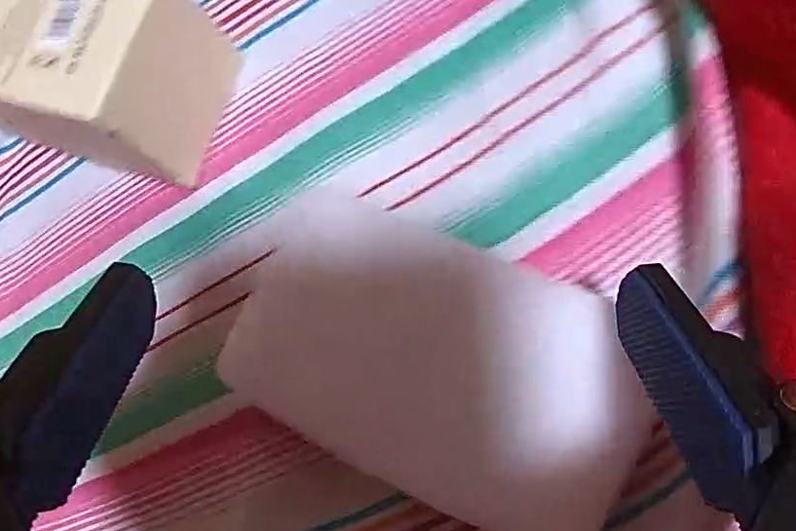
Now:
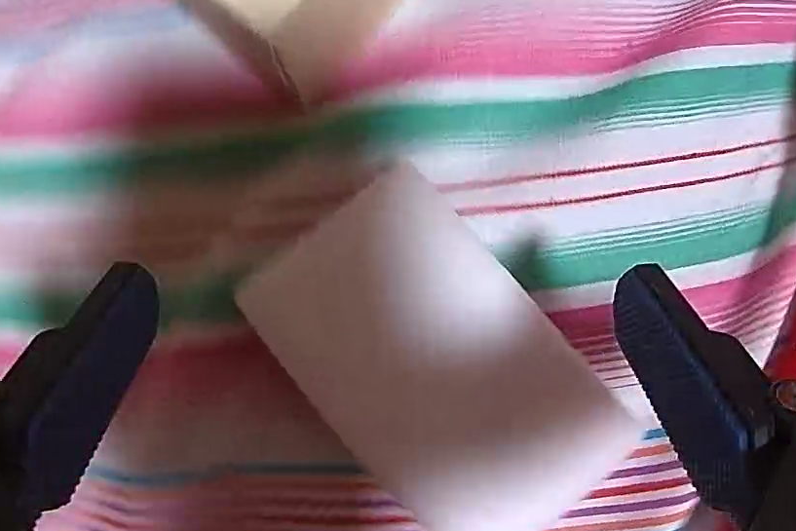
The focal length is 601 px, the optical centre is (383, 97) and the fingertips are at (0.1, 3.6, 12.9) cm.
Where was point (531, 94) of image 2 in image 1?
[388, 86]
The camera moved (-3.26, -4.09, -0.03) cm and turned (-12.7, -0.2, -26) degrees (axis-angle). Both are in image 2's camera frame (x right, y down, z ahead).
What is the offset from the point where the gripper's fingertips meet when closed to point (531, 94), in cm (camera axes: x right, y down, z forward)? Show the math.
Match in image 1: (388, 86)
Lens distortion: small
With the camera's turn undone = (388, 86) rotated by (12.7, 0.2, 26) degrees = (425, -41)
Parallax in y = -41 - 94 = -135 px
Pixels from centre = -41 - 97 = -138 px
Depth = (focal length × move down - pixels from centre × move ahead) / parallax = (601 × (-4.09) - (-138) × (-0.03)) / (-135) = (-2458.09 - 4.14) / (-135) = -2462.23 / (-135) = 18.2 cm
Right of the camera = (x - centre x) × depth / focal length = (531 - 383) × 18.2 / 601 = 4.5 cm
Down from the camera = (y - centre y) × depth / focal length = (94 - 97) × 18.2 / 601 = -0.1 cm
From the fingertips = (right, down, depth) - fingertips = (4.5, -0.1, 18.2) - (0.1, 3.6, 12.9) = (4.4, -3.7, 5.3) cm
Would closing now pinch that exact spot? no
